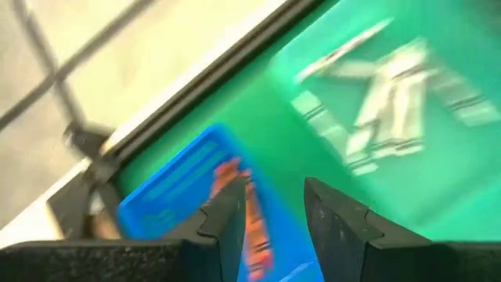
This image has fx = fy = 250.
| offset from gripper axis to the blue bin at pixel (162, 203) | Left by 9.9 centimetres; down by 8.4 centimetres |
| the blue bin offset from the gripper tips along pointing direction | 11.6 centimetres |
